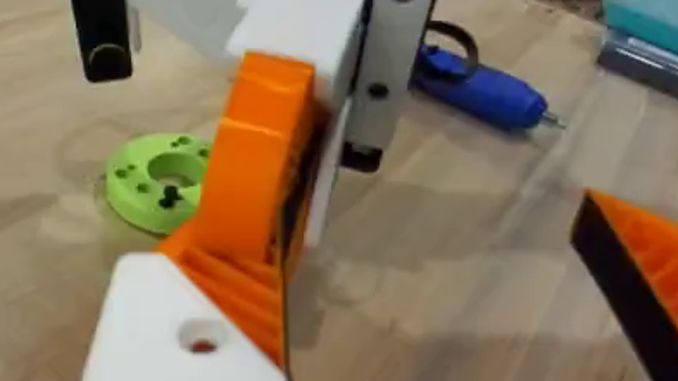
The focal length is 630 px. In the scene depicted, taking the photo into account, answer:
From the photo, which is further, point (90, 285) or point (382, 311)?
point (382, 311)

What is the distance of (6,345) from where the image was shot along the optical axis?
0.296 meters

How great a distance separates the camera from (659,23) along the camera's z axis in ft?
2.515

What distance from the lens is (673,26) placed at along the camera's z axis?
759mm

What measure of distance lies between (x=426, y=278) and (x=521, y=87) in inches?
9.76

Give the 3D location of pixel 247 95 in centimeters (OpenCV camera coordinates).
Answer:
(-2.1, -2.1, 14.0)

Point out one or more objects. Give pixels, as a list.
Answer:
- lime-green disc (157, 180)

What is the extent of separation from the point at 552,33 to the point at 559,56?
0.226ft

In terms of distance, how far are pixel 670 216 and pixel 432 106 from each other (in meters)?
0.220

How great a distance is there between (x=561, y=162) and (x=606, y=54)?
26.8cm

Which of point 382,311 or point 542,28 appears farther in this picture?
point 542,28

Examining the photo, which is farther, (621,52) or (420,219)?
(621,52)

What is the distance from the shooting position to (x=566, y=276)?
453mm

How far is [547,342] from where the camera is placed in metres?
0.398

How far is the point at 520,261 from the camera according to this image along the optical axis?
0.452 metres

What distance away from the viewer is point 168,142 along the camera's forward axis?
0.422m

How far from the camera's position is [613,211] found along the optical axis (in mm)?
157

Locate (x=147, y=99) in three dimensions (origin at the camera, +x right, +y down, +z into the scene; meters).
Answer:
(-0.154, -0.074, 0.494)
